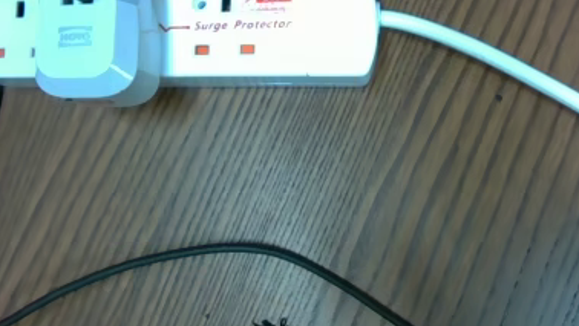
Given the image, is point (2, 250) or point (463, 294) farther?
point (2, 250)

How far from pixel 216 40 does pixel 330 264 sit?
0.408 feet

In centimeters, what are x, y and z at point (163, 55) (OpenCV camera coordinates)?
(-6.3, -5.3, 24.9)

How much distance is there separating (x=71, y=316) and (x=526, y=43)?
277mm

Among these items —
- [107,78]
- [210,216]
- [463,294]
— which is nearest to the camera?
[107,78]

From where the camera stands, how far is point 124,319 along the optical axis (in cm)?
26.5

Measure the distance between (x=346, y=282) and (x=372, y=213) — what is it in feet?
0.121

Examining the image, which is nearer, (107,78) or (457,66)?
(107,78)

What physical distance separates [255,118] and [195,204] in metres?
0.055

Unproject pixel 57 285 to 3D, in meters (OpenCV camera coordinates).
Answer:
(-0.127, 0.067, 0.273)

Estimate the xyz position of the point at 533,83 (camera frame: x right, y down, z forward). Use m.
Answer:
(0.114, -0.037, 0.230)

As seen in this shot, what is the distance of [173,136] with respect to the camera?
0.270 metres

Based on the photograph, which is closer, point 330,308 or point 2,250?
point 330,308

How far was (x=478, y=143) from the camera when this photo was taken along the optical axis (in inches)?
9.62

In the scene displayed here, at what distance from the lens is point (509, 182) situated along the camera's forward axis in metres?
0.240

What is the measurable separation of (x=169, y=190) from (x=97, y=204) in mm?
42

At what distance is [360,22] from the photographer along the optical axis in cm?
23.2

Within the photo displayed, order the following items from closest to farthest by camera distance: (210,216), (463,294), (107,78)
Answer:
(107,78) → (463,294) → (210,216)

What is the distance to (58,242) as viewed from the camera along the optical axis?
0.275 m

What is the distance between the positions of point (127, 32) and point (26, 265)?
0.149 metres

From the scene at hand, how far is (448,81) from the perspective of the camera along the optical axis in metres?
0.249

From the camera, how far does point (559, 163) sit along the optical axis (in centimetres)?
23.7

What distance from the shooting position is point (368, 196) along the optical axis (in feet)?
0.822
